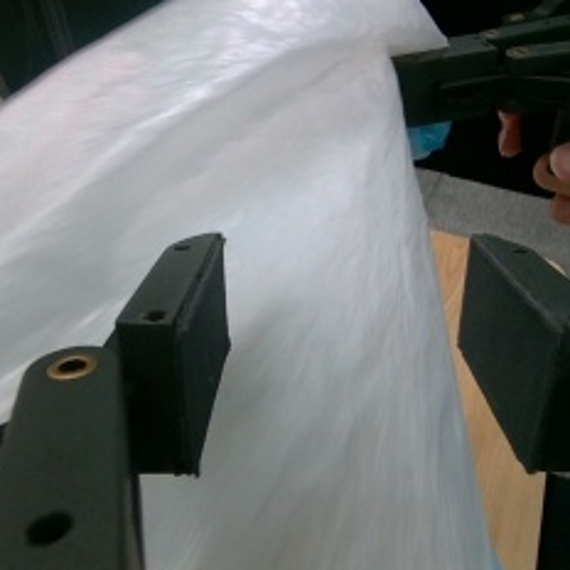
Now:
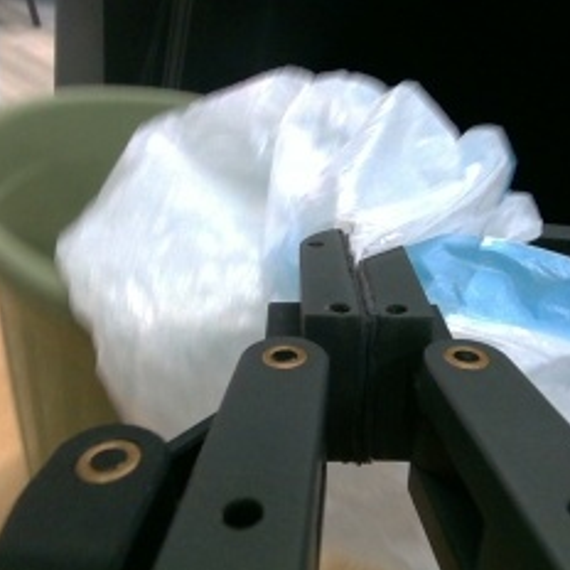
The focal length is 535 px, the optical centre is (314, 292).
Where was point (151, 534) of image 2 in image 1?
on the gripper
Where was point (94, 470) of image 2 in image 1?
on the gripper
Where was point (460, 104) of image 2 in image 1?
out of view
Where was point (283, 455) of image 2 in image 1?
on the gripper
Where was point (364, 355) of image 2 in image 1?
moved
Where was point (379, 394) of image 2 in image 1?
moved
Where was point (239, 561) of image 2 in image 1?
on the gripper
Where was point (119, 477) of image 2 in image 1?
on the gripper
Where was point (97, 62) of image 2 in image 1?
out of view
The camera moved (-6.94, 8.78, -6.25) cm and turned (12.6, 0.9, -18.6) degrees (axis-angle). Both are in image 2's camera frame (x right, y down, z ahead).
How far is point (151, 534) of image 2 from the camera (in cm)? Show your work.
In image 1: it moves with the camera, so can't triangulate
Depth ≈ 5.5 cm
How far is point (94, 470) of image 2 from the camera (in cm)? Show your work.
In image 1: it moves with the camera, so can't triangulate
Depth ≈ 5.9 cm
